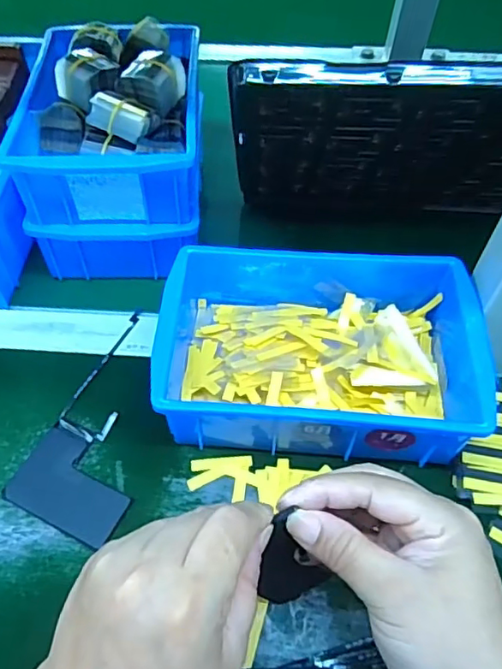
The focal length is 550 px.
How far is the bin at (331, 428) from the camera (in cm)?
38.5
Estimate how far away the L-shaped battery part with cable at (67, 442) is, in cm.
38.4
